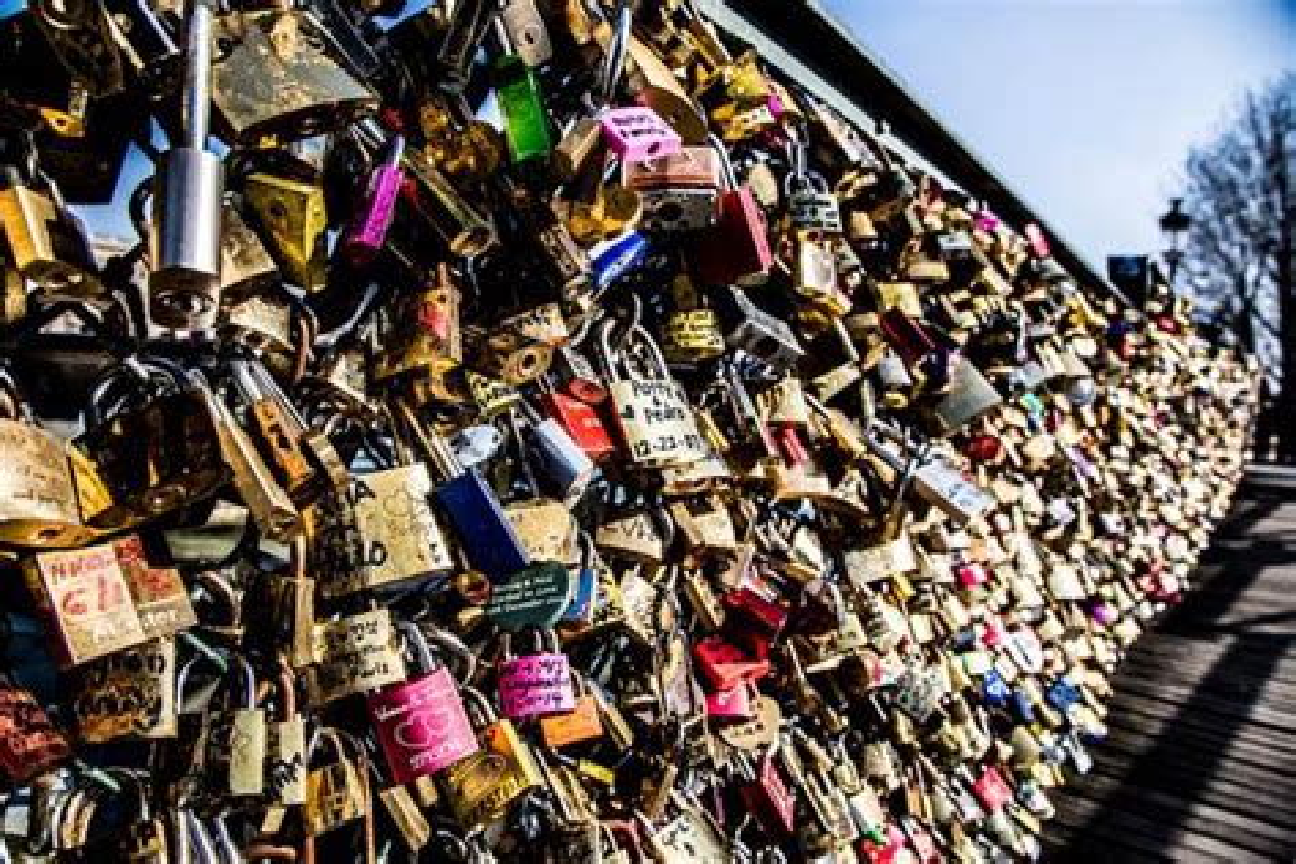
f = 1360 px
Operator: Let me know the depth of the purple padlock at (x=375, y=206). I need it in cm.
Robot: approximately 50.5 cm
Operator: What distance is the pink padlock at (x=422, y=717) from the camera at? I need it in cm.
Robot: approximately 52.0 cm
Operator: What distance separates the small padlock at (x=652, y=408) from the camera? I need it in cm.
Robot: approximately 61.6 cm
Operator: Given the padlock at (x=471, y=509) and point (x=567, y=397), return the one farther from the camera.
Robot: point (x=567, y=397)
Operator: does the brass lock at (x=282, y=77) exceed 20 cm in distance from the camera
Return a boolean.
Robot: true
